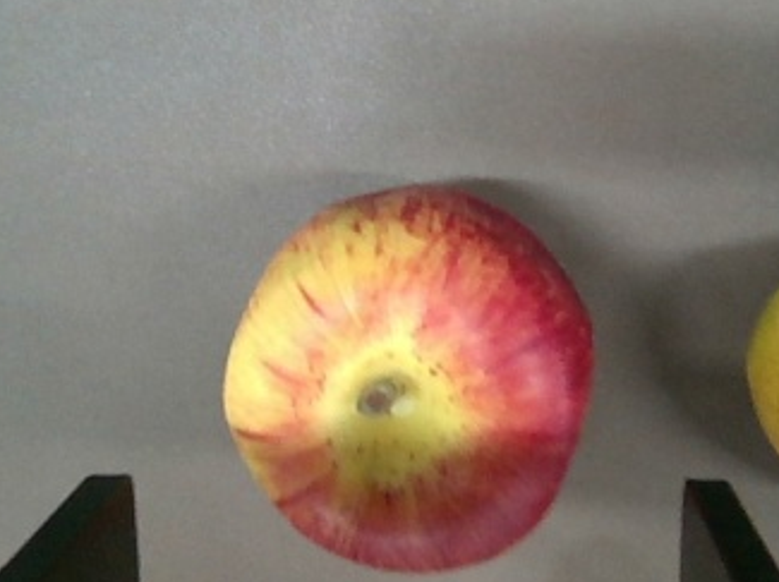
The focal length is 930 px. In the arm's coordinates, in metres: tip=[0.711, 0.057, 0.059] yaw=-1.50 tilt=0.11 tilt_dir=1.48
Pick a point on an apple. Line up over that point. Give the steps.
Apple: at (406, 379)
Where the gripper would land: (410, 534)
Error right in the image ≈ -0.001 m
Error up in the image ≈ 0.027 m
Image right, in the arm's axes = (cos(yaw), sin(yaw)) = (cos(-1.50), sin(-1.50)) = (0.071, -0.997)
Image up, in the arm's axes = (-sin(yaw), cos(yaw)) = (0.997, 0.071)
Move = error right × image right + error up × image up = -0.001 × (0.071, -0.997) + 0.027 × (0.997, 0.071) = (0.027, 0.003) m
Goal = tip + move = (0.711, 0.057) + (0.027, 0.003) = (0.738, 0.060) m
Distance to move = √(0.027² + 0.003²) = 0.027 m
Lined up already (within 0.02 m)? 0.027 ≥ 0.02, so no
